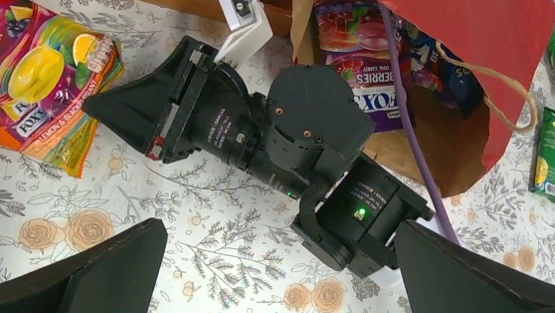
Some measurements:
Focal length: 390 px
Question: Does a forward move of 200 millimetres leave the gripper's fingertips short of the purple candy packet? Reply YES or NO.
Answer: YES

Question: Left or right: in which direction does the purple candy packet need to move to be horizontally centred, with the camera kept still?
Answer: left

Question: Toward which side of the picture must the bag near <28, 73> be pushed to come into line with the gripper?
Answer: right

